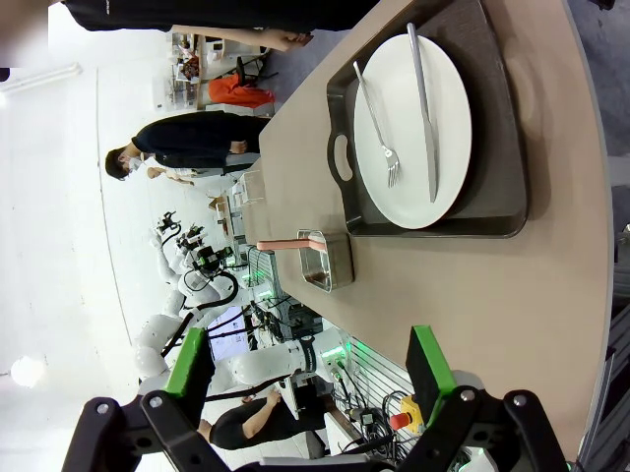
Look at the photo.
Input: Is the point at column 464, row 112 nearer to the camera than the point at column 103, row 190, or the other way round?
Output: The point at column 464, row 112 is closer to the camera.
Input: Camera distance of the point at column 587, row 215?
Output: 0.249 meters from the camera.
Input: What's the distance to the point at column 174, row 323 from the camera position?
Output: Roughly 1.247 meters from the viewpoint.
Input: Less than 0.3 meters from the camera: is that where the point at column 427, row 236 is?
Output: no
Input: For this image, determine the depth of the point at column 48, row 216.
Output: That's 3.935 meters.
